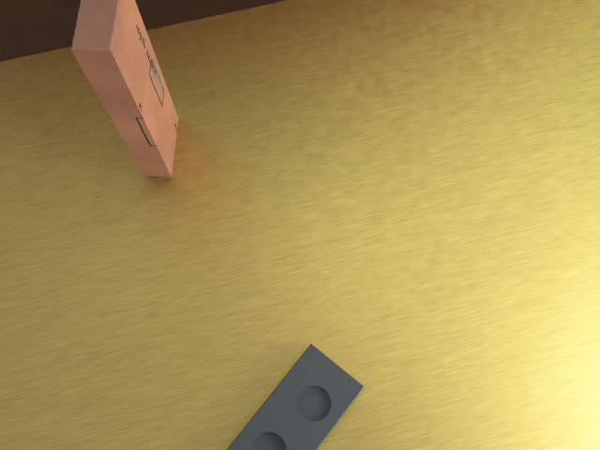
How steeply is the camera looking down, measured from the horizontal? 71 deg
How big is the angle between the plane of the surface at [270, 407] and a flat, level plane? 0 deg
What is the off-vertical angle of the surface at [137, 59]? 0 deg
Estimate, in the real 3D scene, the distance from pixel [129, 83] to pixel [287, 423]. 25.3 cm
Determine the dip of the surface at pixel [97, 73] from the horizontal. 90 deg
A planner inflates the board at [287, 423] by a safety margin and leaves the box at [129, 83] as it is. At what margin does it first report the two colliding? 18.0 cm
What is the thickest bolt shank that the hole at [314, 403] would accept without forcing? 2.4 cm
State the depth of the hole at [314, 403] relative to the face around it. 0.3 cm
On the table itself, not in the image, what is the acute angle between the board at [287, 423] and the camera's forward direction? 38 deg
